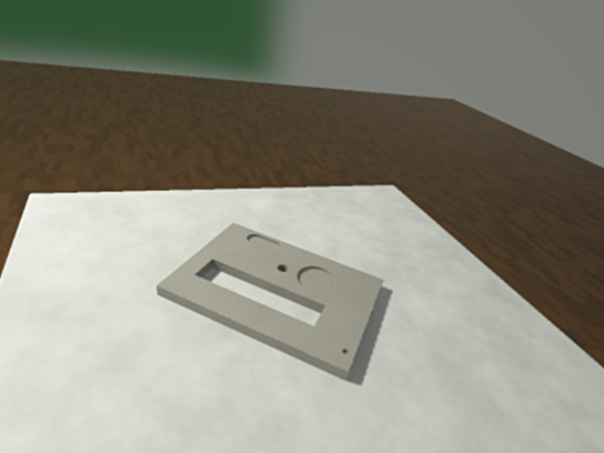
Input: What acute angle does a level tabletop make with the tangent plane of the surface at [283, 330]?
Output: 0 degrees
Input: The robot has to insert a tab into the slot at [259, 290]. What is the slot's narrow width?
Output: 0.03 metres
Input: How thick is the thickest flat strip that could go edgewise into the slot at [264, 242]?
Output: 0.02 metres
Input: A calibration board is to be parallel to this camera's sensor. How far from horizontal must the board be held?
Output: 59 degrees
